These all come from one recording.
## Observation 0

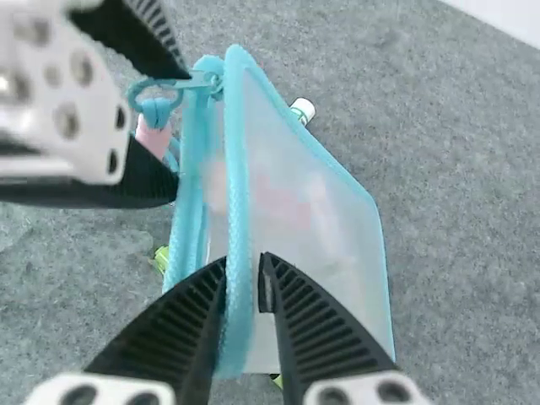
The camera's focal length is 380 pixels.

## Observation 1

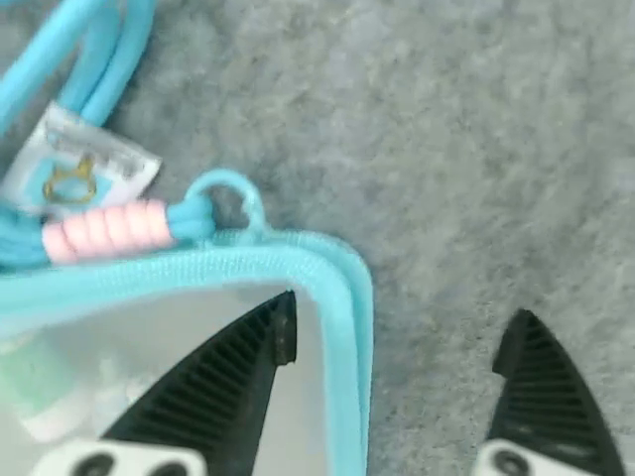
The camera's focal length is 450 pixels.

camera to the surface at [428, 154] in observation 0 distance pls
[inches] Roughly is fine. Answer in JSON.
{"value_in": 14}
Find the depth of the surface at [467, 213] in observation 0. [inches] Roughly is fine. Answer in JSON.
{"value_in": 13}
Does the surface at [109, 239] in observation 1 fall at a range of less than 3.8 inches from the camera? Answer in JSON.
{"value": false}
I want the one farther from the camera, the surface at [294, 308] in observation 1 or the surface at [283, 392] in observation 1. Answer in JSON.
{"value": "surface at [283, 392] in observation 1"}
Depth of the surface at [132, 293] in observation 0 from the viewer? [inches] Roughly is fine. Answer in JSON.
{"value_in": 10}
